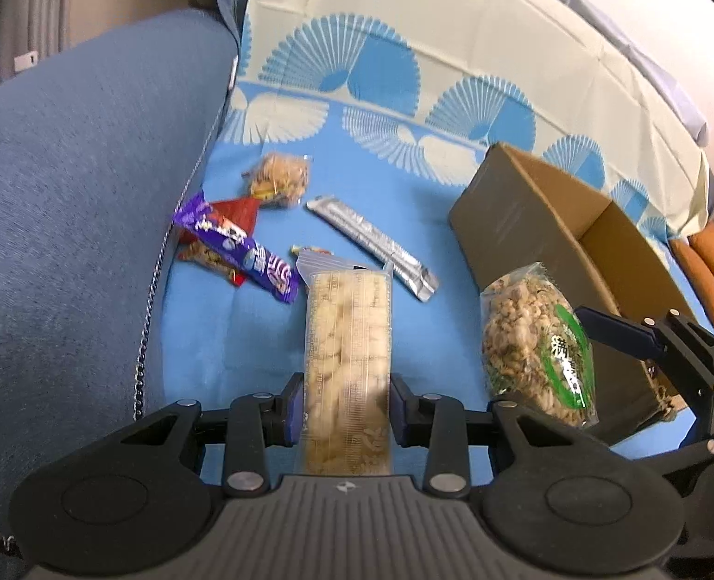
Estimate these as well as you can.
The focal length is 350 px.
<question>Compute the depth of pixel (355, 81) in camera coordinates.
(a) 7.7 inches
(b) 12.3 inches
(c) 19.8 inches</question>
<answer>(c)</answer>
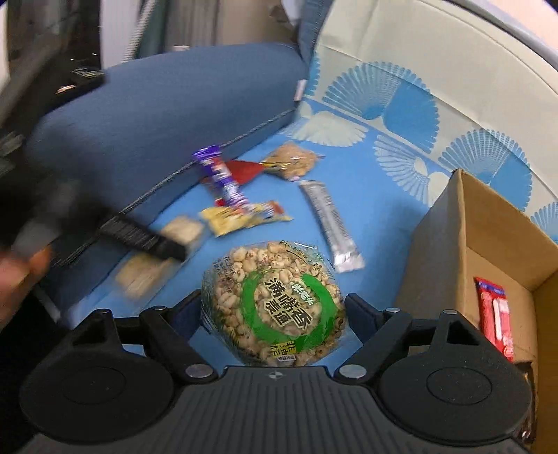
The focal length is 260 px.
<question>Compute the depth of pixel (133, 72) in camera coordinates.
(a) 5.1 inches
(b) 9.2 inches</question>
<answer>(b)</answer>
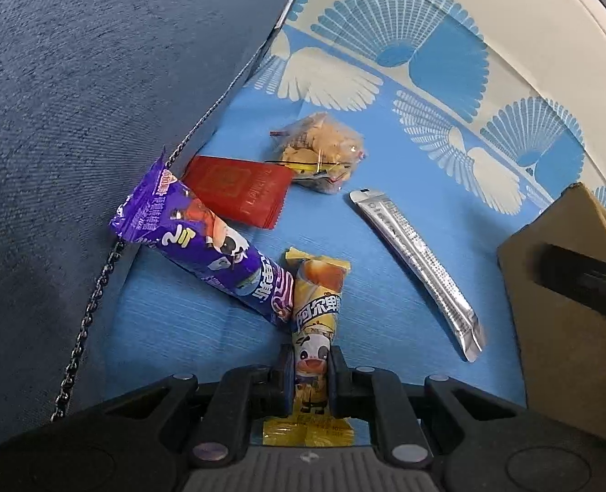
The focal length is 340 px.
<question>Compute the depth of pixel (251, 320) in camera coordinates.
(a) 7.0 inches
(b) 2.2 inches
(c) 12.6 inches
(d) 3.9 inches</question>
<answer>(a)</answer>
